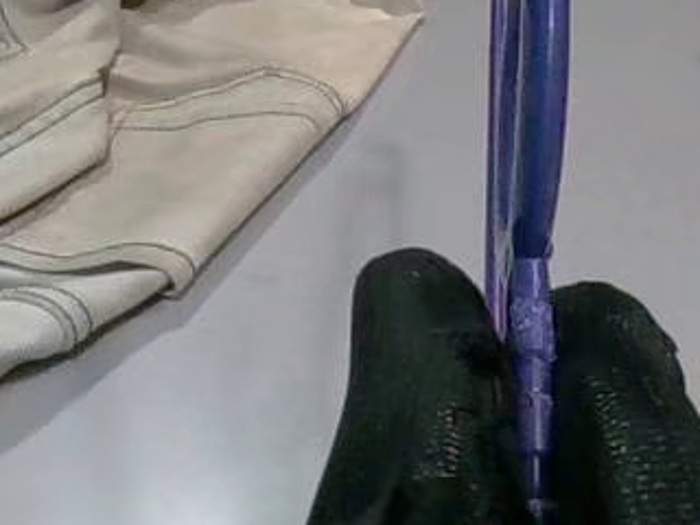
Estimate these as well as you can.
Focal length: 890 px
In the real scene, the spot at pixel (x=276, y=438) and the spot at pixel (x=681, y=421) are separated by 190 millimeters, point to point.
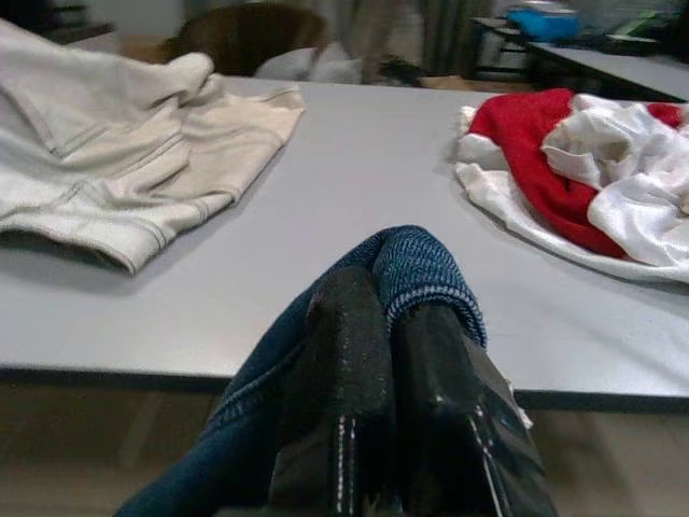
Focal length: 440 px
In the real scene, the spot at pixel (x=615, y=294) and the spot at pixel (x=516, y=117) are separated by 264 millimeters, point to point.
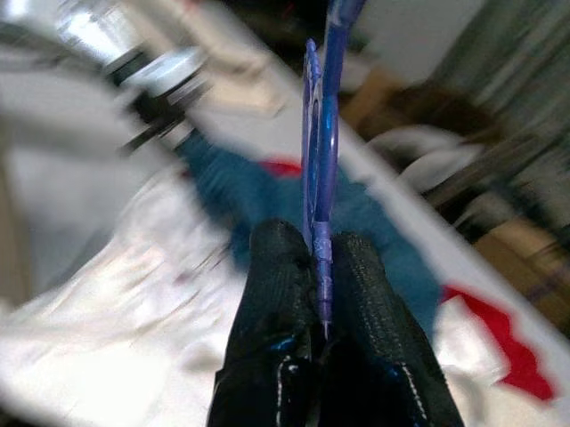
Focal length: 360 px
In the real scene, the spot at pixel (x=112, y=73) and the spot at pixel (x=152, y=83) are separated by 38 millimeters, point to point.
